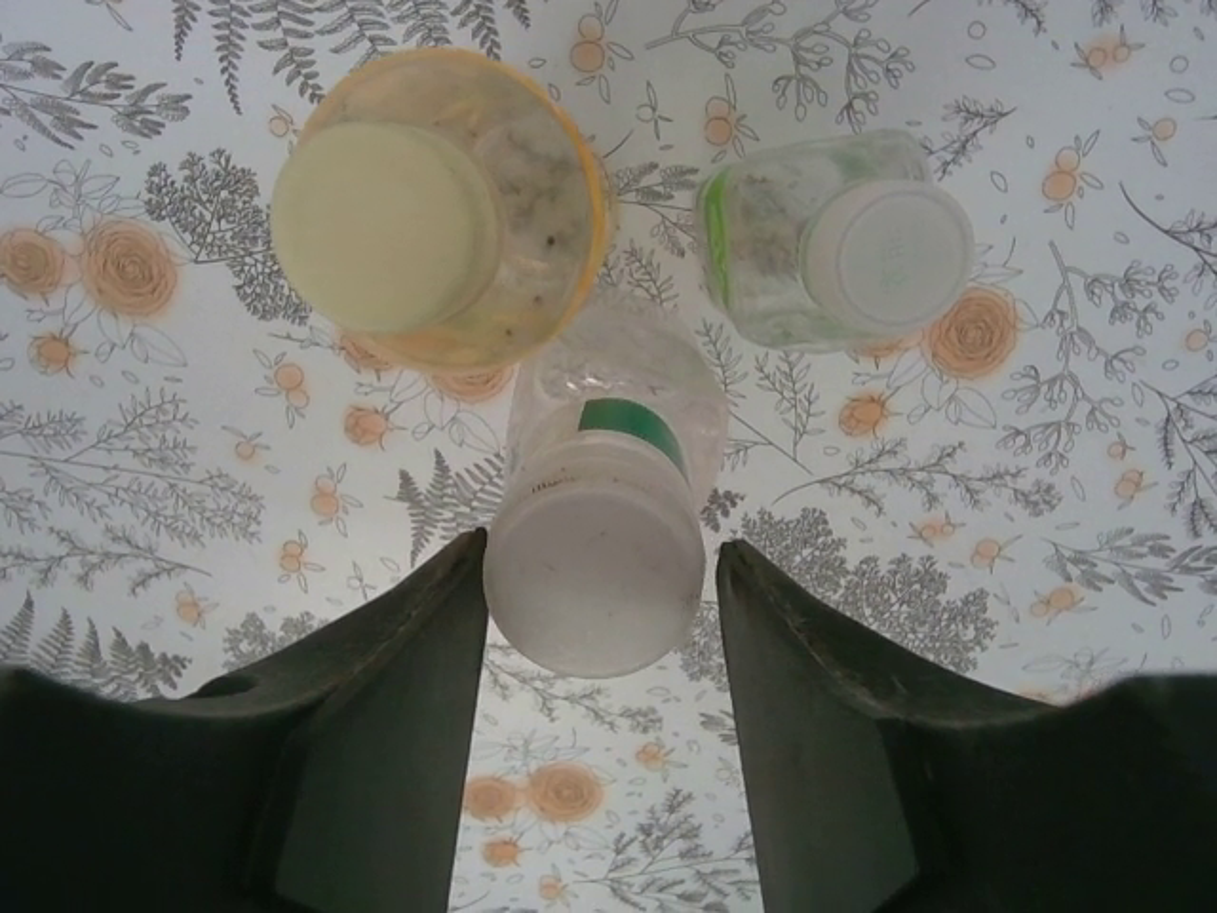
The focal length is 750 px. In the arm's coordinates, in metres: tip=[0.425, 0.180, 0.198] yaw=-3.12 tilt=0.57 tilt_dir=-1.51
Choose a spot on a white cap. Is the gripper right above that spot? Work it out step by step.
White cap: pixel (879, 250)
Going straight down, the gripper lands at: (603, 549)
Gap right in the picture ~ 0.056 m
Gap up in the picture ~ 0.058 m
Picture right, in the arm's axes = (cos(yaw), sin(yaw)) = (cos(-3.12), sin(-3.12)) = (-1.000, -0.022)
Picture up, in the arm's axes = (-sin(yaw), cos(yaw)) = (0.022, -1.000)
Move = gap right * picture right + gap up * picture up = 0.056 * (-1.000, -0.022) + 0.058 * (0.022, -1.000) = (-0.055, -0.059) m
Target = tip + move = (0.425, 0.180) + (-0.055, -0.059) = (0.370, 0.121) m
Distance to move = sqrt((-0.055)**2 + (-0.059)**2) = 0.081 m
Lined up (within 0.02 m)? 0.081 >= 0.02, so no
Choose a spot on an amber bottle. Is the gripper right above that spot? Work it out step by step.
Amber bottle: pixel (552, 229)
Going straight down, the gripper lands at: (603, 549)
Gap right in the picture ~ -0.010 m
Gap up in the picture ~ 0.061 m
Picture right, in the arm's axes = (cos(yaw), sin(yaw)) = (cos(-3.12), sin(-3.12)) = (-1.000, -0.022)
Picture up, in the arm's axes = (-sin(yaw), cos(yaw)) = (0.022, -1.000)
Move = gap right * picture right + gap up * picture up = -0.010 * (-1.000, -0.022) + 0.061 * (0.022, -1.000) = (0.011, -0.061) m
Target = tip + move = (0.425, 0.180) + (0.011, -0.061) = (0.436, 0.119) m
Distance to move = sqrt(0.011**2 + (-0.061)**2) = 0.062 m
Lined up (within 0.02 m)? 0.062 >= 0.02, so no
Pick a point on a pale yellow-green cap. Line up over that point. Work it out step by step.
Pale yellow-green cap: pixel (388, 225)
Going straight down, the gripper lands at: (603, 549)
Gap right in the picture ~ -0.028 m
Gap up in the picture ~ 0.062 m
Picture right, in the arm's axes = (cos(yaw), sin(yaw)) = (cos(-3.12), sin(-3.12)) = (-1.000, -0.022)
Picture up, in the arm's axes = (-sin(yaw), cos(yaw)) = (0.022, -1.000)
Move = gap right * picture right + gap up * picture up = -0.028 * (-1.000, -0.022) + 0.062 * (0.022, -1.000) = (0.029, -0.061) m
Target = tip + move = (0.425, 0.180) + (0.029, -0.061) = (0.454, 0.119) m
Distance to move = sqrt(0.029**2 + (-0.061)**2) = 0.068 m
Already lined up (within 0.02 m)? 0.068 >= 0.02, so no
